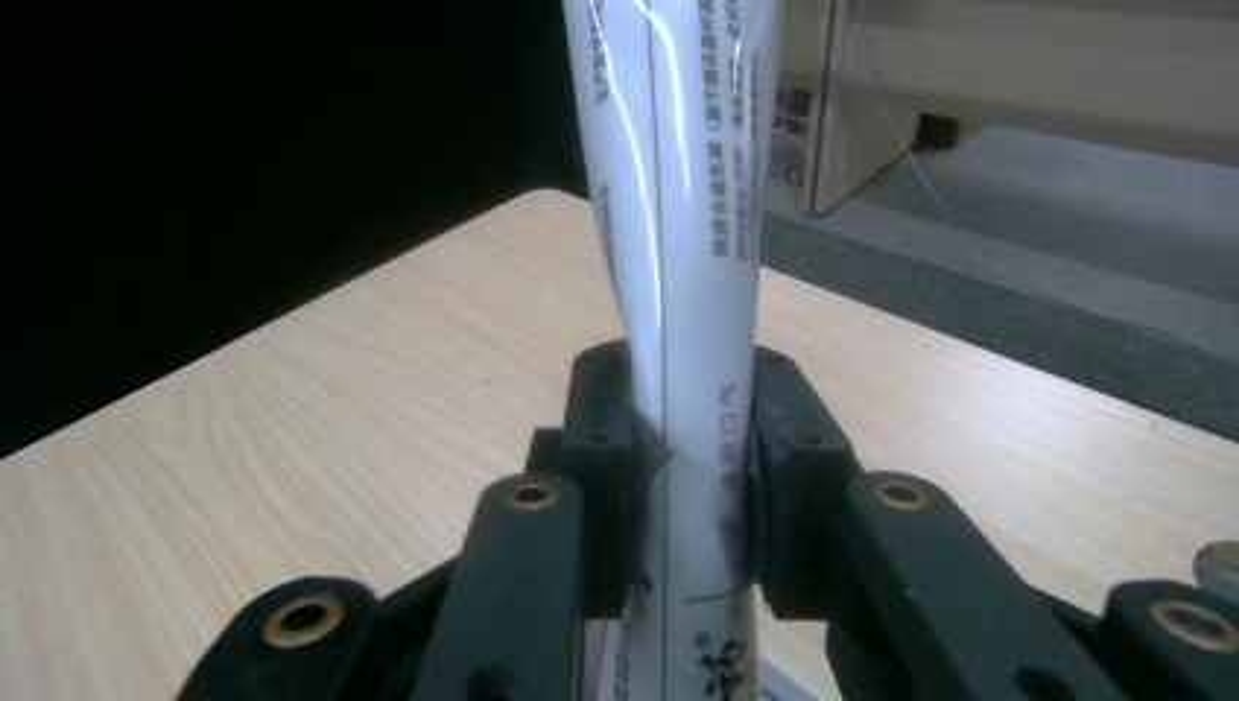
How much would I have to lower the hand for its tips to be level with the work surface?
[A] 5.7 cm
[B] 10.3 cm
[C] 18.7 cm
[C]

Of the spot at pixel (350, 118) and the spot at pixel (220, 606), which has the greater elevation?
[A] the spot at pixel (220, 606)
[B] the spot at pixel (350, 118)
[B]

